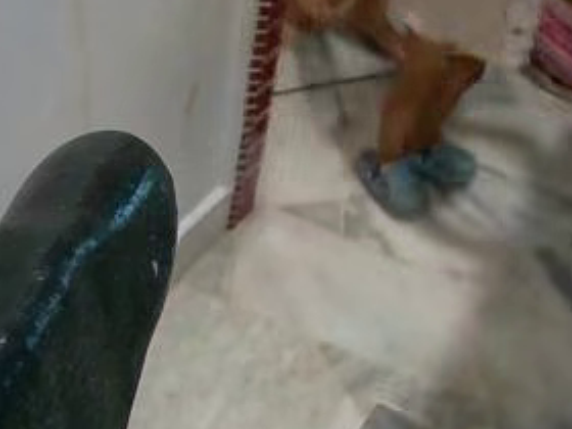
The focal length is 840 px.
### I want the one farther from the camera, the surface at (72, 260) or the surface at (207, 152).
the surface at (207, 152)

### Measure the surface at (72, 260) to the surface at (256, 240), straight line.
44.9 inches

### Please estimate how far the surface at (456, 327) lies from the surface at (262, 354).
10.7 inches

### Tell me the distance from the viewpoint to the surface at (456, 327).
45.1 inches

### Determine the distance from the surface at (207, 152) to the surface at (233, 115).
2.4 inches

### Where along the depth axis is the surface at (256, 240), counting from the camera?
47.8 inches

